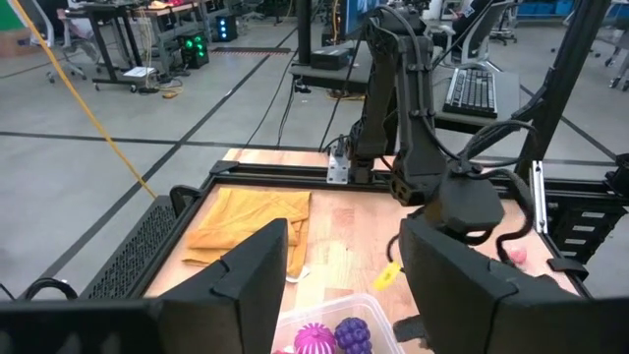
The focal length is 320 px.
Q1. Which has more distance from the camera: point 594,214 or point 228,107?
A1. Point 228,107.

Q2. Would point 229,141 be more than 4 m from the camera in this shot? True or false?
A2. False.

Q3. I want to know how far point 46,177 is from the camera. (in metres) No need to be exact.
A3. About 2.4 m.

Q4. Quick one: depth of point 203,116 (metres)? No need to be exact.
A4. About 3.4 m.

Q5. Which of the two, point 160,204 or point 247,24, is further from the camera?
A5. Point 247,24.

